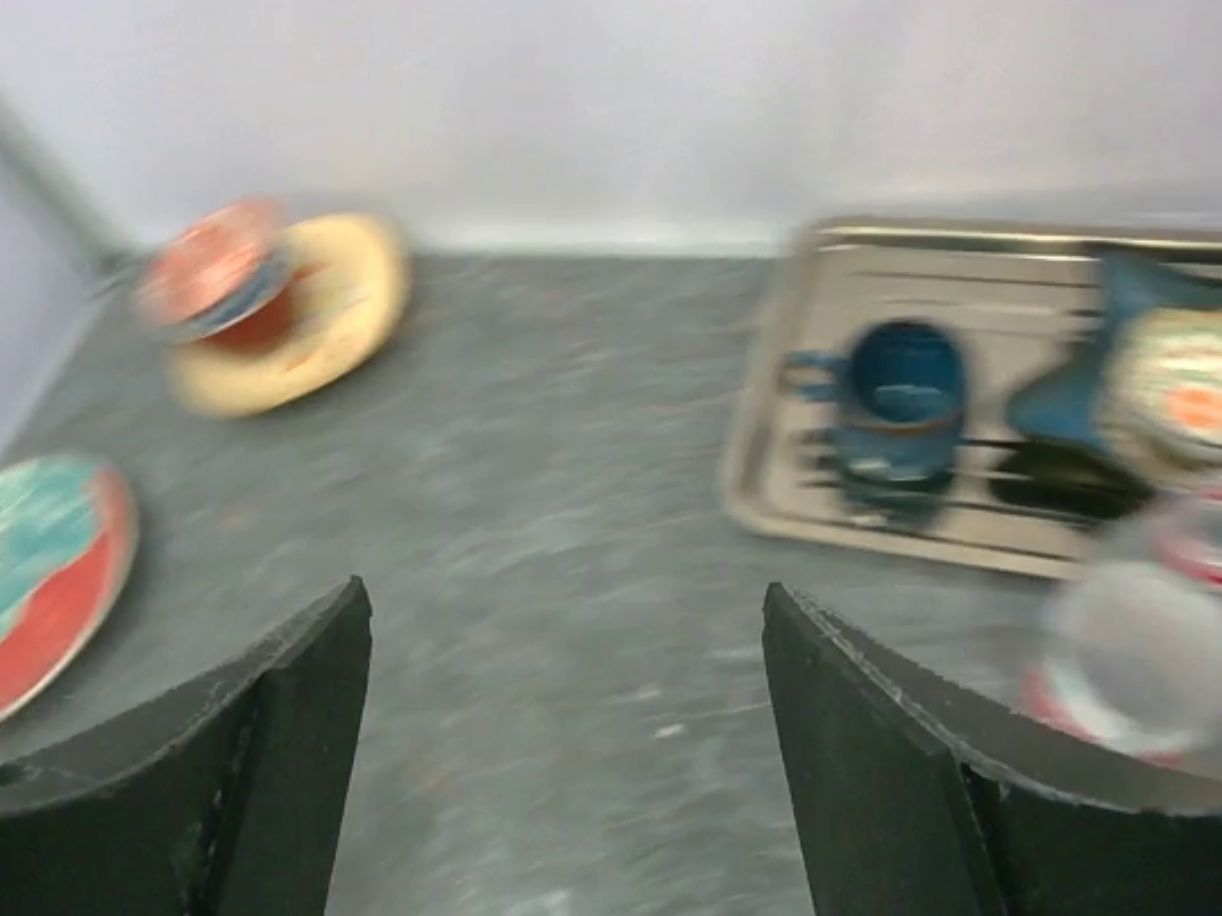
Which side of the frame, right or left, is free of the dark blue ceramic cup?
left
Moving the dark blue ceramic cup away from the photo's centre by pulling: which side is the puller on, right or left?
right
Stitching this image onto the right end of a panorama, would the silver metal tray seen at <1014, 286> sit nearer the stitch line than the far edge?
no
